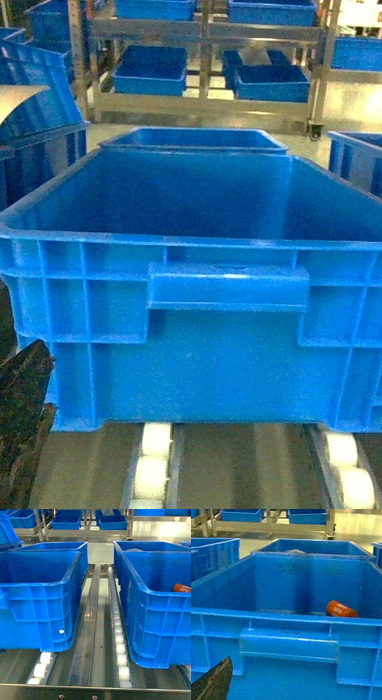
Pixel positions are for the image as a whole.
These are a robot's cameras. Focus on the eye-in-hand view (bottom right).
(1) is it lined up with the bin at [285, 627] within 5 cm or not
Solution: No
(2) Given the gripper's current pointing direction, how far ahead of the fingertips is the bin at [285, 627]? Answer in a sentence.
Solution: Along the gripper's pointing direction, the bin at [285, 627] lies ahead of the fingertips by 129 mm.
